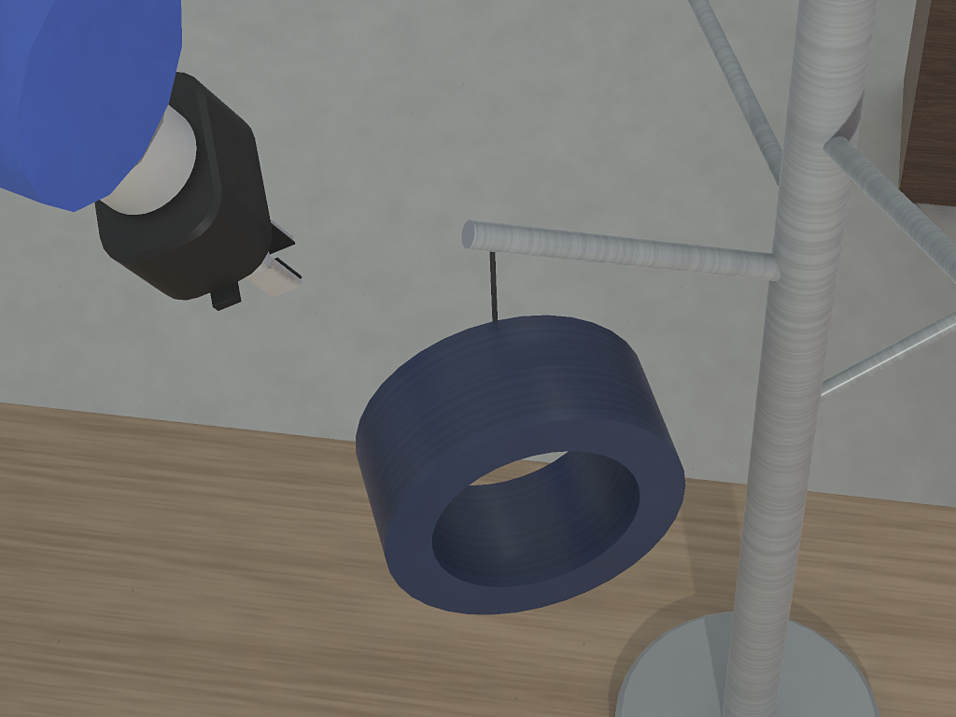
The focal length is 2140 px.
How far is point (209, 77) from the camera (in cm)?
266.6
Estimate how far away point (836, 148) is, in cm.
69.1
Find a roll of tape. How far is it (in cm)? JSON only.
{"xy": [498, 422], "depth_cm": 71.2}
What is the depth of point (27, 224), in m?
2.511
